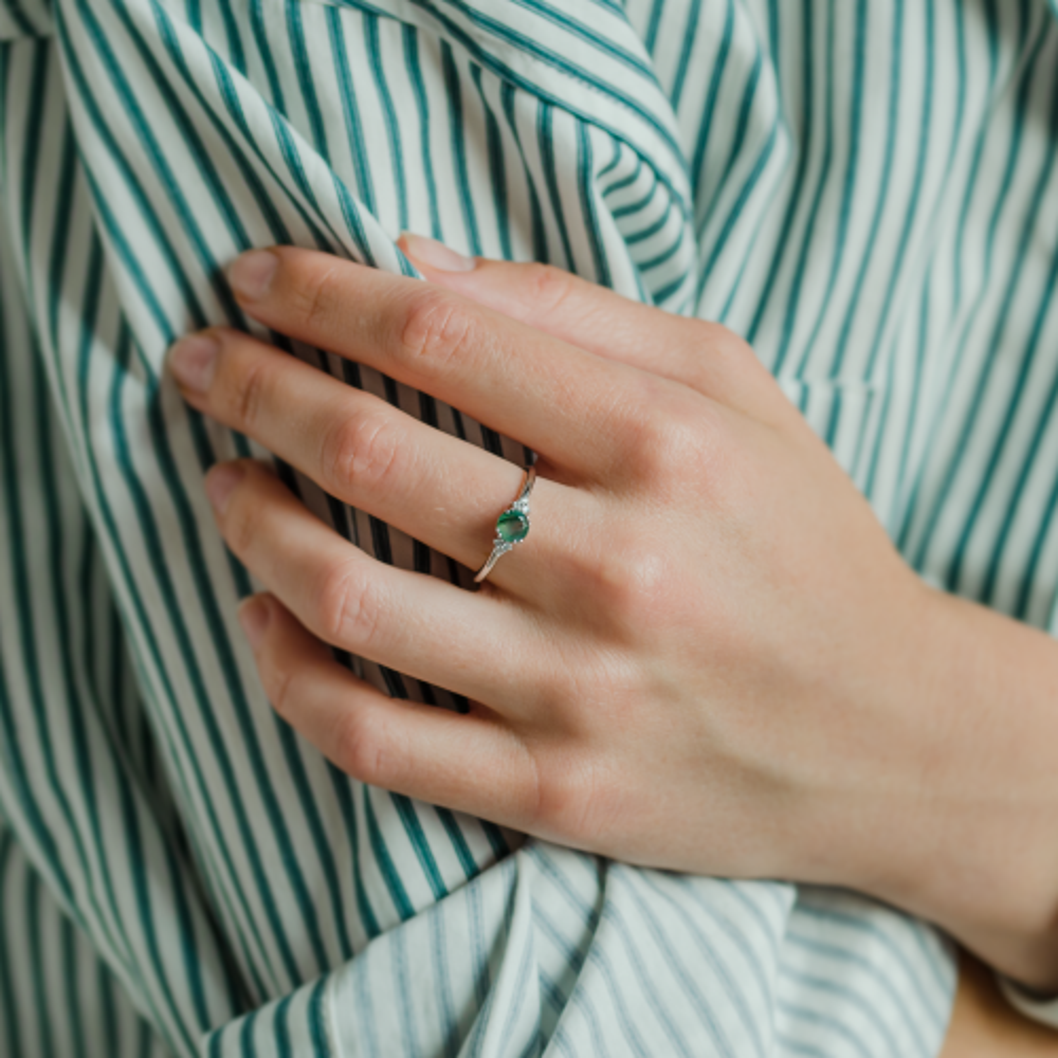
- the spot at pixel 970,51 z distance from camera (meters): 0.252
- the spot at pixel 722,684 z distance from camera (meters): 0.219
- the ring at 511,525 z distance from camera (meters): 0.206
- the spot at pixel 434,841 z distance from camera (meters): 0.220
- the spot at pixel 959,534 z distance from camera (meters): 0.276
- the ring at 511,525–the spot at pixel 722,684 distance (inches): 1.7
